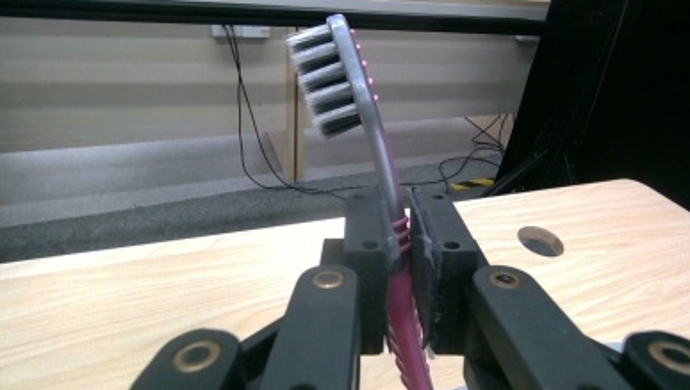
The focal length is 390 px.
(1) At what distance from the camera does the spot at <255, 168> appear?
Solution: 157.5 cm.
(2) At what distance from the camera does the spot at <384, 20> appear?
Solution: 99.8 cm.
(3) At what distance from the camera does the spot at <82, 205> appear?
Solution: 143.9 cm.
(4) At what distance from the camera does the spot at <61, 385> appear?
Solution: 25.8 cm.
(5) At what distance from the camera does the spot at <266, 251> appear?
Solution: 37.1 cm.
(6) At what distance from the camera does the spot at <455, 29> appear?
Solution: 102.9 cm.
